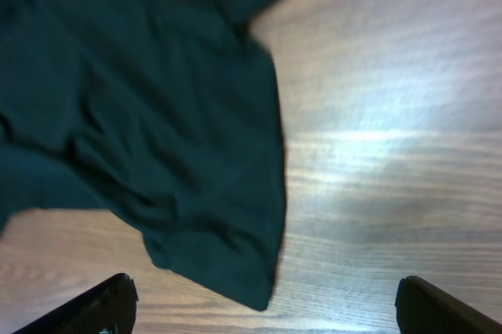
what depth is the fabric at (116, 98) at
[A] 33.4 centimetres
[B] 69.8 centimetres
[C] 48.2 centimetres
A
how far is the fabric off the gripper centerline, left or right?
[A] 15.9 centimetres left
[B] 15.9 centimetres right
A
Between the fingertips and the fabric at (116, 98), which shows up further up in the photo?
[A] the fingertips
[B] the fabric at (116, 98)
B
